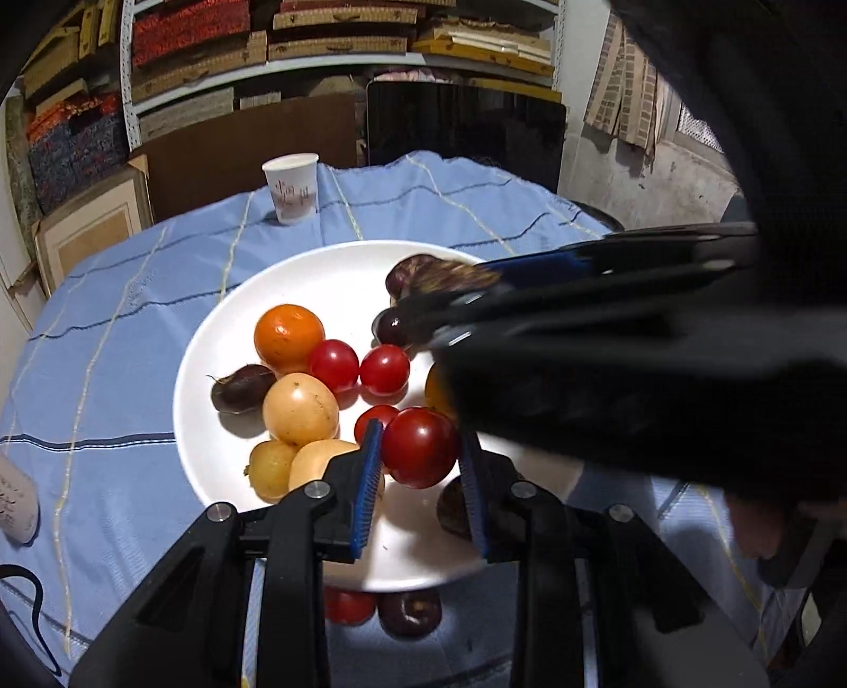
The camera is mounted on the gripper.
**If the only one of the red tomato @ (422, 445) and the orange @ (289, 331) left unmoved is the one nearest the lens, is the orange @ (289, 331) left unmoved?**
No

**Is it false or true that the red tomato @ (422, 445) lies on the side of the orange @ (289, 331) opposite the right?**
False

